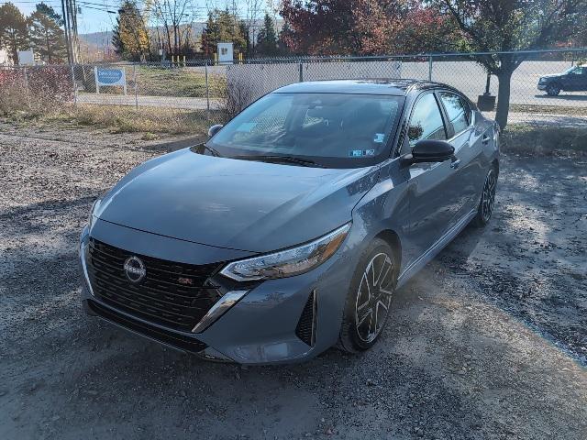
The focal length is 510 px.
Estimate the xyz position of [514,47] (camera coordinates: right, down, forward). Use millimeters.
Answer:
(4842, -3795, 11164)

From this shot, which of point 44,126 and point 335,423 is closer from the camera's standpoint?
point 335,423

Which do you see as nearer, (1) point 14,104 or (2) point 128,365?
(2) point 128,365

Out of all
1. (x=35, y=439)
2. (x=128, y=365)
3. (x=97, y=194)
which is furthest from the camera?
(x=97, y=194)

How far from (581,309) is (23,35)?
7397 cm

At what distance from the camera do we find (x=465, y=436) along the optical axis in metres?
2.46

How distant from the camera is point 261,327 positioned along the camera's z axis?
8.15 feet

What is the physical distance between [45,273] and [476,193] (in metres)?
3.99

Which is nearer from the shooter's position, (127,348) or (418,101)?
(127,348)

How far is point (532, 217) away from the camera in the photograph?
230 inches

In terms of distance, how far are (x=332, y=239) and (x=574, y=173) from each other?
6.93 meters

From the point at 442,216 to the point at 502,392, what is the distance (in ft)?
5.21

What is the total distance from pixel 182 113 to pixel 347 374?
12794 millimetres

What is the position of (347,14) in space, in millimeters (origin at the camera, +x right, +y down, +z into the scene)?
(2583, -9913, 24484)

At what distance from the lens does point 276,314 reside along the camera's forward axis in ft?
8.16

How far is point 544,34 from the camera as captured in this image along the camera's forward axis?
1071 centimetres

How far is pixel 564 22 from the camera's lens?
10492mm

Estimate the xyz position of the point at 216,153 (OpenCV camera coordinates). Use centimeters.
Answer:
(-58, -50, 383)

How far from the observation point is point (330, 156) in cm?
350

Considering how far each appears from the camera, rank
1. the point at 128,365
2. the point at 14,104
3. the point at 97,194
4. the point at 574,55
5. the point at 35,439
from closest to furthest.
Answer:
the point at 35,439, the point at 128,365, the point at 97,194, the point at 574,55, the point at 14,104

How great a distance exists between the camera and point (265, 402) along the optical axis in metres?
2.71

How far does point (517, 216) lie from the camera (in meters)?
5.91

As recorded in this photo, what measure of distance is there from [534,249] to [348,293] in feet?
9.40
